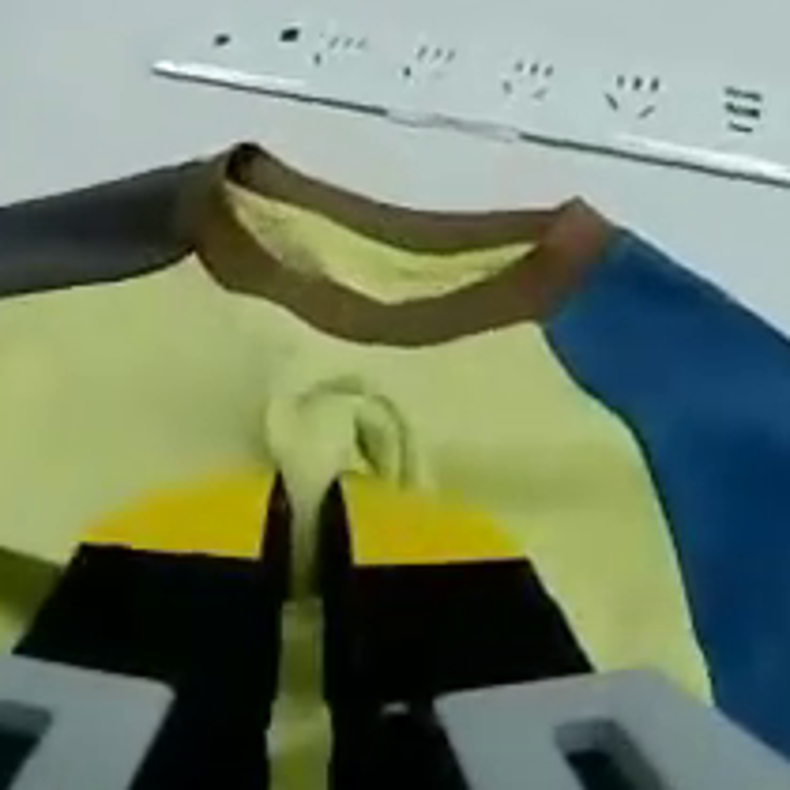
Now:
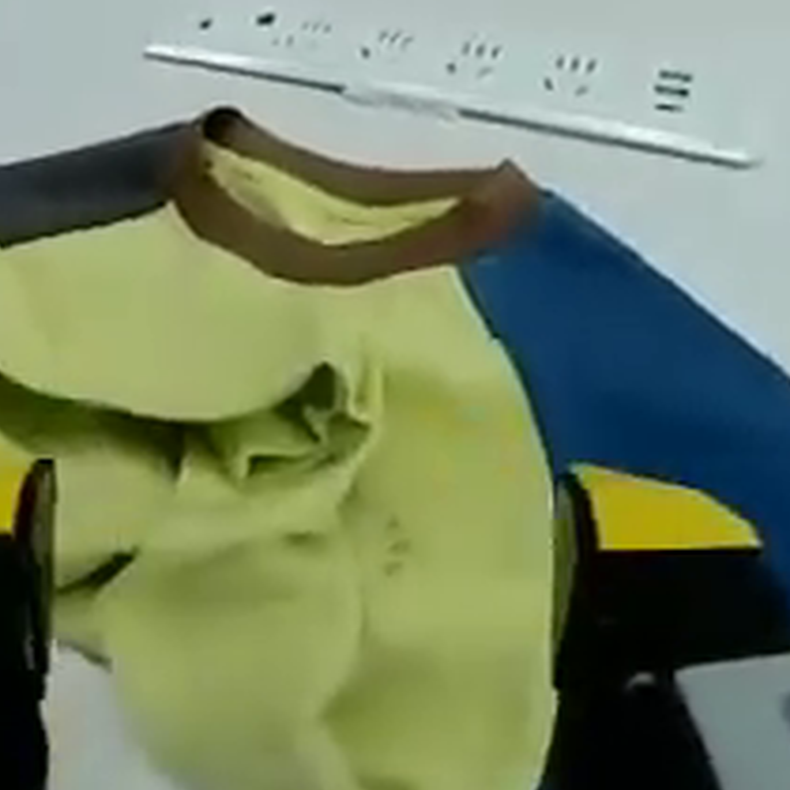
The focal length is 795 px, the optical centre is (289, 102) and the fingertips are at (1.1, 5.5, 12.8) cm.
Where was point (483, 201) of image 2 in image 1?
[555, 244]
